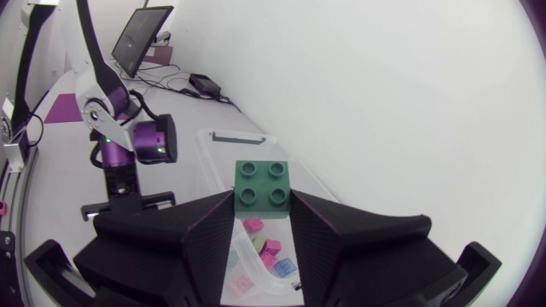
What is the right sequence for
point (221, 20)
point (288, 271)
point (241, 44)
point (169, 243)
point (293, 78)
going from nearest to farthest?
1. point (169, 243)
2. point (288, 271)
3. point (293, 78)
4. point (241, 44)
5. point (221, 20)

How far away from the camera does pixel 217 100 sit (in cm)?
101.6

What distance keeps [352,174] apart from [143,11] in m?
1.40

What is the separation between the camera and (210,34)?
1220 millimetres

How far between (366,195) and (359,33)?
1.839 feet

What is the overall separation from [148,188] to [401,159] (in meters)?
0.69

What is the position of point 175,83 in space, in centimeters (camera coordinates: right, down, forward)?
(-52.5, -34.9, 101.1)

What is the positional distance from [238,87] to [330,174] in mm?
658

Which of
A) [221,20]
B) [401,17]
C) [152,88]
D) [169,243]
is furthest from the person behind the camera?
[221,20]

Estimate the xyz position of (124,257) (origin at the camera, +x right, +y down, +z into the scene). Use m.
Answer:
(-0.033, 0.027, 0.031)

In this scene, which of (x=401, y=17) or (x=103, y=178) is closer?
(x=103, y=178)

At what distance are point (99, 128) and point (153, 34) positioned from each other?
0.73 m

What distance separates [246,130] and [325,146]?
0.34 metres

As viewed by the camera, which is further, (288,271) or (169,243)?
(288,271)

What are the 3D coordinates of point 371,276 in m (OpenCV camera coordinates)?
(0.023, 0.029, 0.030)

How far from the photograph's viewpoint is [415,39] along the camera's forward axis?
15.98 inches

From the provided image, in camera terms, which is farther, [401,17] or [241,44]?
[241,44]

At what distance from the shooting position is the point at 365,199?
0.57 metres

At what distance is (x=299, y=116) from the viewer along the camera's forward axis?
2.468 feet

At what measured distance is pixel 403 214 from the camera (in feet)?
1.56

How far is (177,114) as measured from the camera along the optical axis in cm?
71.7

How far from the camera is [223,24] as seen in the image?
43.66 inches

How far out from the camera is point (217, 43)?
1147 millimetres
